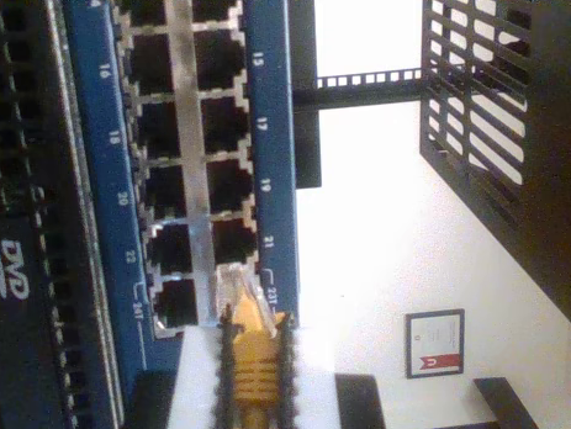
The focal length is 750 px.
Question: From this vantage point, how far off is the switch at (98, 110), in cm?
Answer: ~15.4cm

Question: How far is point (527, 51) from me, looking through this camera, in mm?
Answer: ~410mm

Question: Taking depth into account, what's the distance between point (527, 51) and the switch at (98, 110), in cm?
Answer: ~31.4cm

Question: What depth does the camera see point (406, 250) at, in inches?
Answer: ~117.9in

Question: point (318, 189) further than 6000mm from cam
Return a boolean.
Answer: false

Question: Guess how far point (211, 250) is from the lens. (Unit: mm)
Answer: ~171mm

